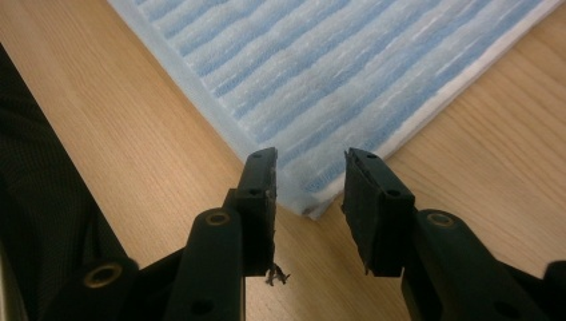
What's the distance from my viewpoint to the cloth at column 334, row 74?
About 0.17 metres
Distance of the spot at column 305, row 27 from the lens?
About 0.18 metres
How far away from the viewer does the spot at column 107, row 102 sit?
About 0.18 metres
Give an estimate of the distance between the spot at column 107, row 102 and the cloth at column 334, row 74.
About 0.14 metres
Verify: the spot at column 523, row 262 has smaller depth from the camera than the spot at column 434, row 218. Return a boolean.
False
